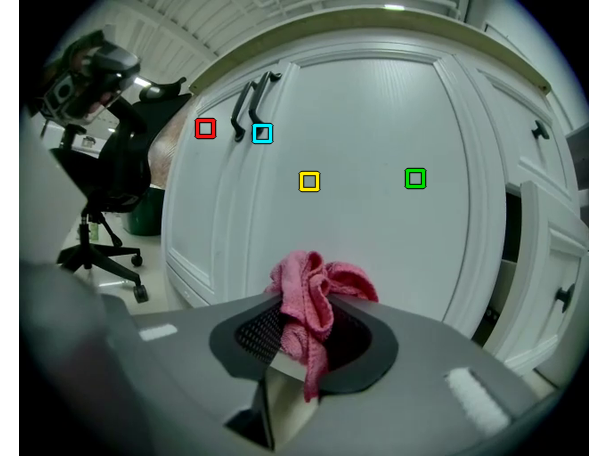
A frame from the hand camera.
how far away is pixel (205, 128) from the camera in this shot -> about 20.8 cm
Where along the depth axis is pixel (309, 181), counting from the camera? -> about 12.1 cm
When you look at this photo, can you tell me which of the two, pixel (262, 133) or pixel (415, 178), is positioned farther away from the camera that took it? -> pixel (262, 133)
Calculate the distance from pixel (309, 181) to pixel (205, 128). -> about 28.3 cm
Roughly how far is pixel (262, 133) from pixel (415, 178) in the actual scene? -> about 16.7 cm
